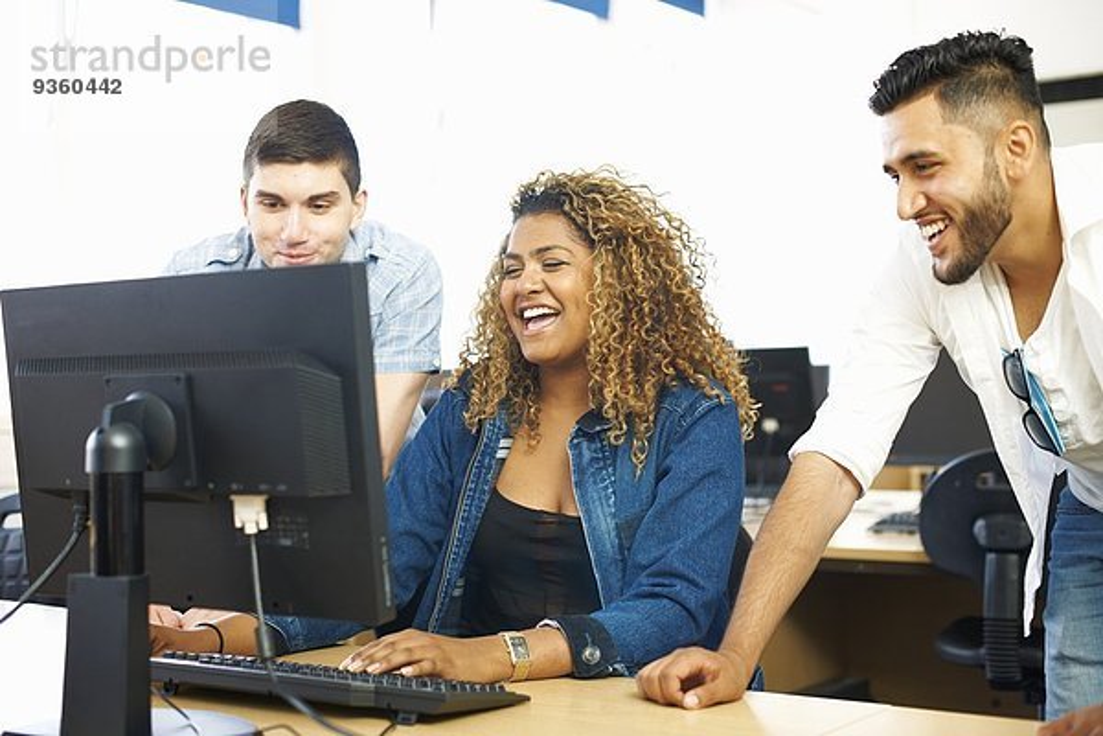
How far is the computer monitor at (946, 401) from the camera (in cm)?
401.2
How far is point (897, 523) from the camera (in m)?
3.834
